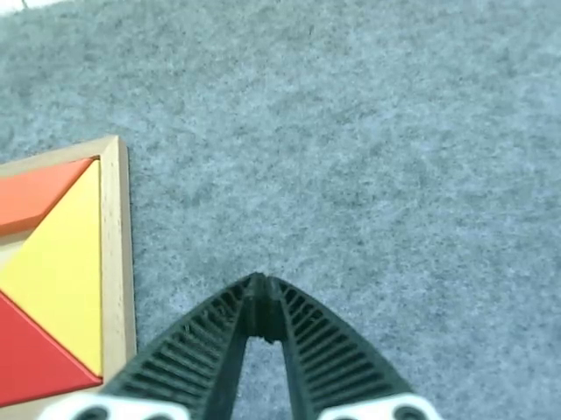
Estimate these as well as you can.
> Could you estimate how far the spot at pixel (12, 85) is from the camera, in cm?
The spot at pixel (12, 85) sits about 22.0 centimetres away.
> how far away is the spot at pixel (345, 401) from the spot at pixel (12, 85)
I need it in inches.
That's roughly 9.5 inches.
